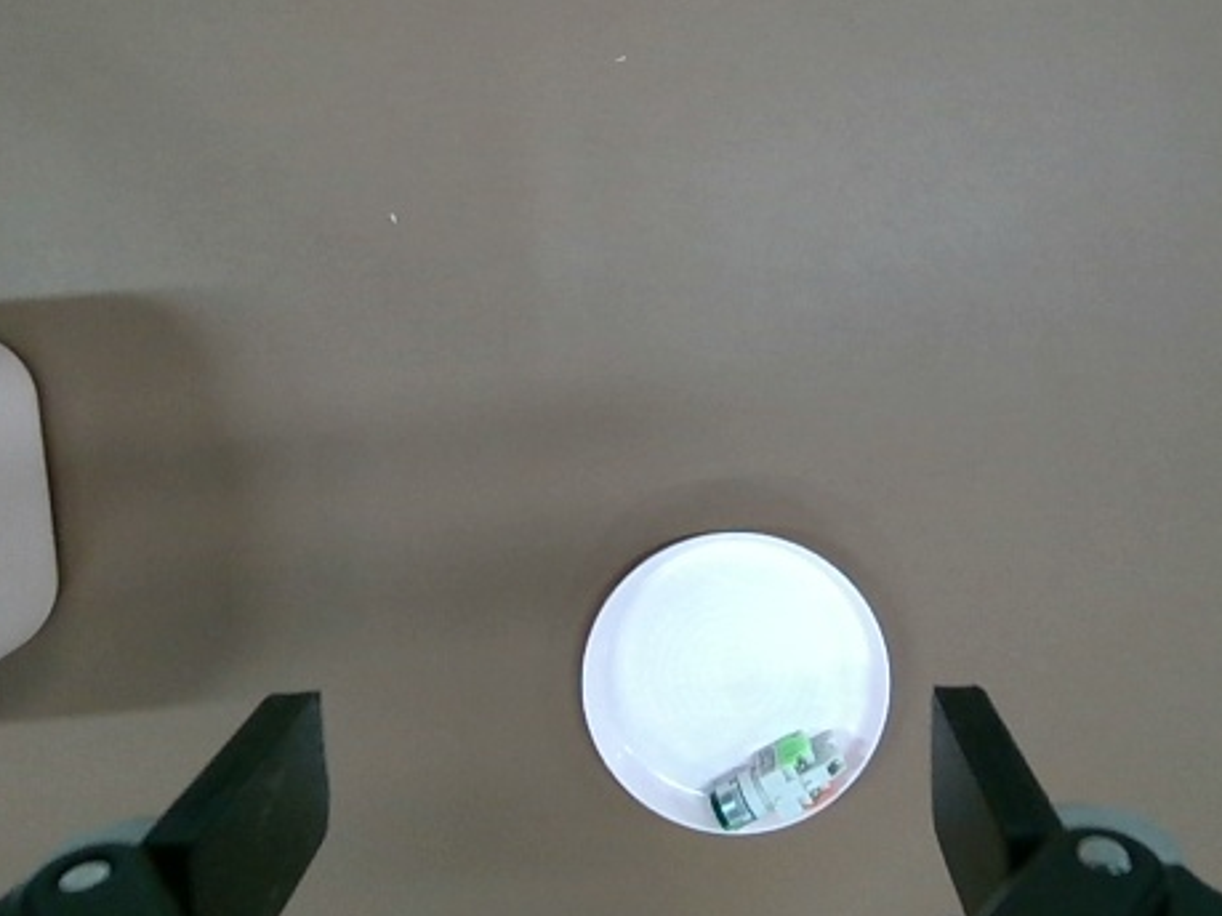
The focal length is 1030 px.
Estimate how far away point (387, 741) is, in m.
0.635
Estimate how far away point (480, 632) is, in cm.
63.2
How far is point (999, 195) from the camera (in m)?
0.619
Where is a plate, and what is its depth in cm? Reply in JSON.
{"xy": [733, 643], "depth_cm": 62.2}
